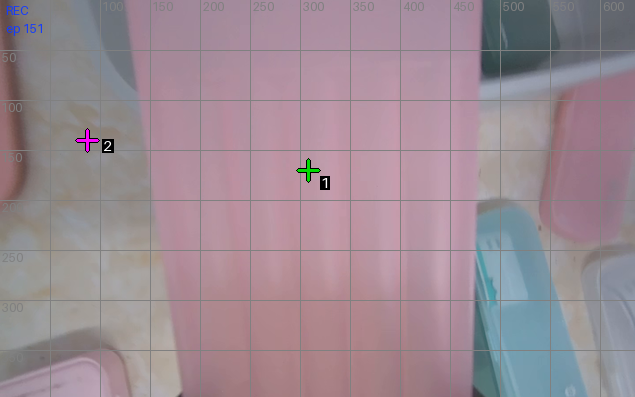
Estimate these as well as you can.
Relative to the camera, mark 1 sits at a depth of 6.0 cm.
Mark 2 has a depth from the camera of 26.0 cm.
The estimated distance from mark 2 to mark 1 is 28.3 cm.
